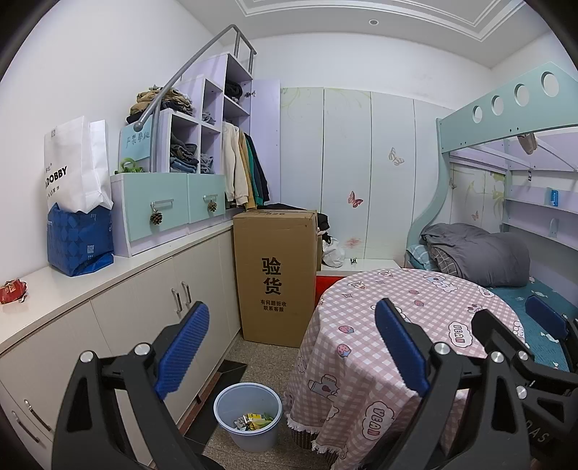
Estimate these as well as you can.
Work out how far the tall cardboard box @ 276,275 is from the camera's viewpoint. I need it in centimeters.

Looks like 121.4 centimeters.

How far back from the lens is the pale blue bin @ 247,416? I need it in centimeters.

Approximately 69.1 centimeters.

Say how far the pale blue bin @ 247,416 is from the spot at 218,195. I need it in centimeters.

That's roughly 112.8 centimeters.

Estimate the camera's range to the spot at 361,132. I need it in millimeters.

Roughly 1595 millimeters.

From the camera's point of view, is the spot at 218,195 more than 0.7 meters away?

Yes.

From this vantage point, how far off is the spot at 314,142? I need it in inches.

66.0 inches.

